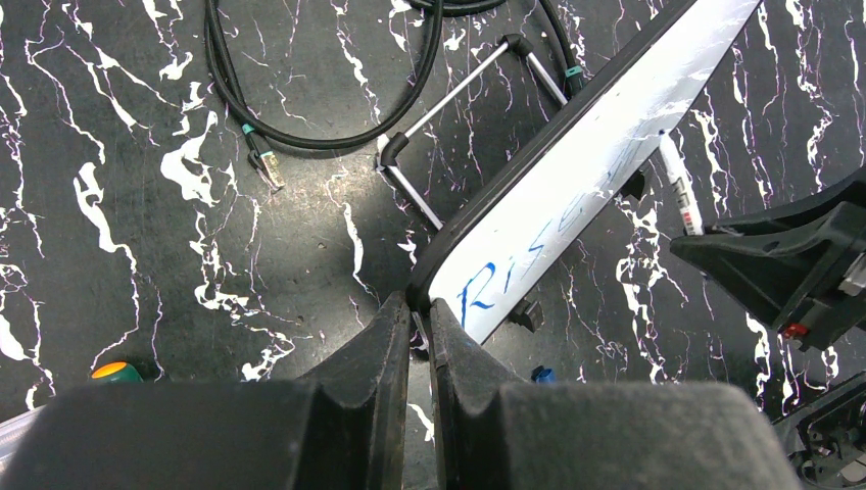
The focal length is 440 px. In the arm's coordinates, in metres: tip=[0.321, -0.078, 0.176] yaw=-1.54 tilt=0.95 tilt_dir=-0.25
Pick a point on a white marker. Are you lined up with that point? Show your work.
White marker: pixel (675, 167)
Going straight down, the gripper lands at: (337, 279)
Error right in the image: about 0.198 m
Error up in the image: about 0.072 m
Image right, in the arm's axes = (cos(yaw), sin(yaw)) = (cos(-1.54), sin(-1.54)) = (0.031, -1.000)
Image up, in the arm's axes = (-sin(yaw), cos(yaw)) = (1.000, 0.031)
Move = error right * image right + error up * image up = 0.198 * (0.031, -1.000) + 0.072 * (1.000, 0.031) = (0.078, -0.196) m
Target = tip + move = (0.321, -0.078) + (0.078, -0.196) = (0.399, -0.274) m
Length of the move = sqrt(0.078^2 + (-0.196)^2) = 0.211 m
Lined up (within 0.02 m)? 0.211 >= 0.02, so no
